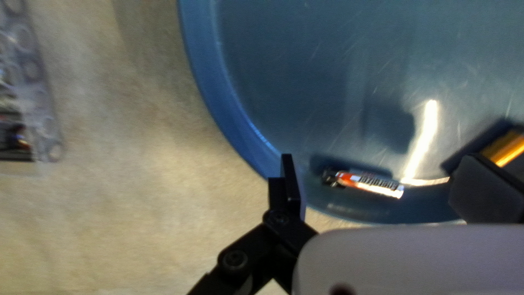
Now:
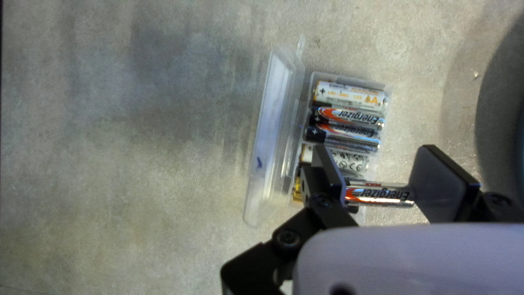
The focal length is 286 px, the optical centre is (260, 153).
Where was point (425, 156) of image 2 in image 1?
on the gripper
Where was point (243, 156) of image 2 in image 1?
out of view
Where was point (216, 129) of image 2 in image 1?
out of view
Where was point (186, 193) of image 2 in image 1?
out of view
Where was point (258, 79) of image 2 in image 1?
out of view
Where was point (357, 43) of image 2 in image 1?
out of view
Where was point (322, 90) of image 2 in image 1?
out of view
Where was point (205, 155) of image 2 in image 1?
out of view
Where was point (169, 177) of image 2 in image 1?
out of view
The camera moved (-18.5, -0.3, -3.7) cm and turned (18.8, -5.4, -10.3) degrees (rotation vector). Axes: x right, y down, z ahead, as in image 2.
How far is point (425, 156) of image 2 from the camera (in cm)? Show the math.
Same point in image 1: it moves with the camera, so can't triangulate
Depth by eye ≈ 14.5 cm
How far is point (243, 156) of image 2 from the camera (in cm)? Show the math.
Same point in image 1: out of view, so can't triangulate
Depth by eye ≈ 23.6 cm
